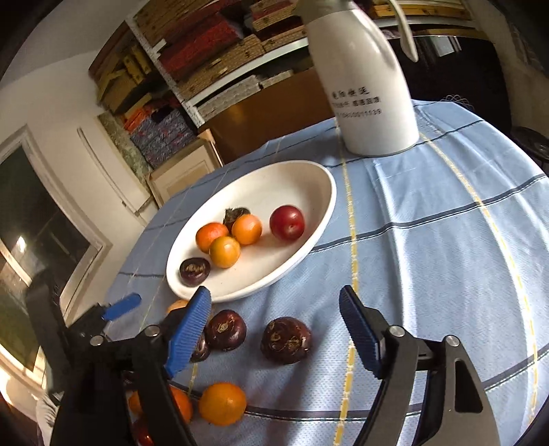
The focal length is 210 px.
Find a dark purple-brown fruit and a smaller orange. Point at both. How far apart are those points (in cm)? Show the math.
Dark purple-brown fruit: pixel (287, 338), depth ≈ 14.5 cm
Smaller orange: pixel (246, 228), depth ≈ 25.1 cm
Difference across the image ≈ 9.5 cm
Depth difference = 25.1 - 14.5 = 10.6 cm
Distance = sqrt(difference across the image^2 + depth difference^2) = sqrt(9.5^2 + 10.6^2) = 14.2 cm
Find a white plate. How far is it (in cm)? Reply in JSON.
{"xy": [304, 185], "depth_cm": 30.1}
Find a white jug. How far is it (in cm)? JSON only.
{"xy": [359, 70], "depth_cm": 20.5}
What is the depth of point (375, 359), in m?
0.064
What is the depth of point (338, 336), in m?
0.145
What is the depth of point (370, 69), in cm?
19.8
